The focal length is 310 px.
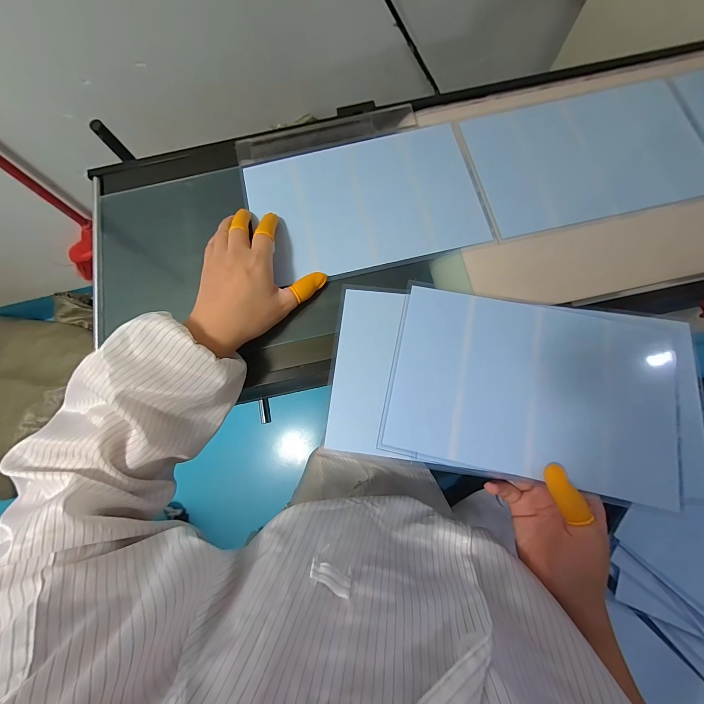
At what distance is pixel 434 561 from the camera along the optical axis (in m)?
0.26

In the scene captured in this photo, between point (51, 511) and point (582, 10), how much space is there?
112.4 centimetres

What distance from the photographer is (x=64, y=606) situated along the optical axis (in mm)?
176

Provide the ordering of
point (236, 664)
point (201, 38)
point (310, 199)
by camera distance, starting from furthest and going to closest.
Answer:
point (201, 38)
point (310, 199)
point (236, 664)

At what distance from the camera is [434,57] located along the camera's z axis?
792 millimetres

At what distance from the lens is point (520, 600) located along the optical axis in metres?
0.24

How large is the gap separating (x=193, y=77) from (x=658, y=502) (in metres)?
0.96

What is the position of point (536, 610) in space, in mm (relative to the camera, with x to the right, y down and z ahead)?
(138, 194, 230)

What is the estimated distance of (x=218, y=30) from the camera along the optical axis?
0.58m

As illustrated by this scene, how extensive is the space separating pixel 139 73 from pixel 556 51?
88.3 cm

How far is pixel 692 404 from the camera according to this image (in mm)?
293

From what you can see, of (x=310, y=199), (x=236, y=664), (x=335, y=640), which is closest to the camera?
(x=236, y=664)

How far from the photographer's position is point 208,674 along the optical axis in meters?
0.15

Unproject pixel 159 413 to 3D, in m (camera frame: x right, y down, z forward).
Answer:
(-0.167, 0.053, 0.265)

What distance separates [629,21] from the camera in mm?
532

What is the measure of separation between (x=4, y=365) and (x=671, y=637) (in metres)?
1.97

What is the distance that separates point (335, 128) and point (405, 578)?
0.49 meters

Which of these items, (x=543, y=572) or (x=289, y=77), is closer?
(x=543, y=572)

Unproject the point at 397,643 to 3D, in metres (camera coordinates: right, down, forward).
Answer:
(0.027, 0.171, 0.179)

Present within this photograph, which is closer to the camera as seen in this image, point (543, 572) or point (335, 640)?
point (335, 640)

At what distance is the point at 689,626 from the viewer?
533mm

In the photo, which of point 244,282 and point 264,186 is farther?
point 264,186

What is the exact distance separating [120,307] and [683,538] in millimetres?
965
